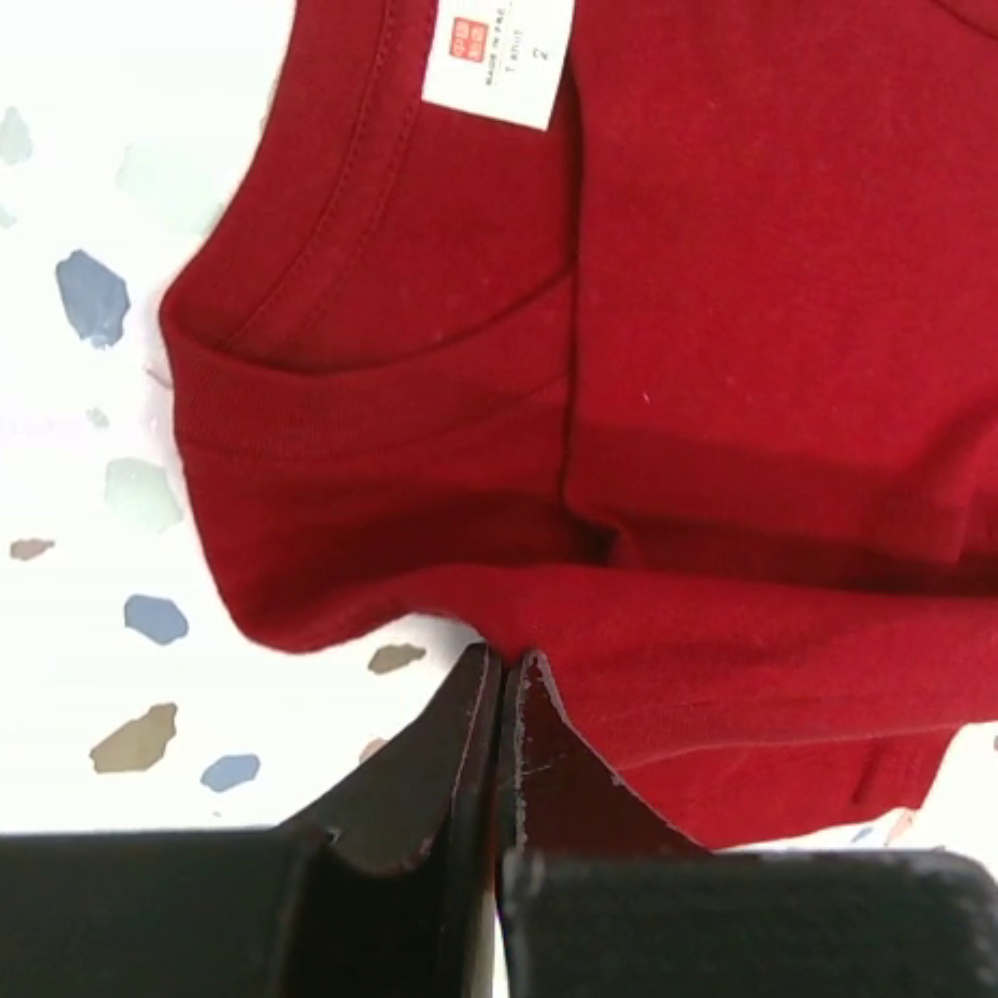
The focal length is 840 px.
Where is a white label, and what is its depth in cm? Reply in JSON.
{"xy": [497, 59], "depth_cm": 16.4}
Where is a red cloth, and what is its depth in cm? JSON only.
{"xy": [783, 388], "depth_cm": 22.0}
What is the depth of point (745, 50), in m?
0.178
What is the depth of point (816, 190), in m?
0.199
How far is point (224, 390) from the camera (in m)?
0.173
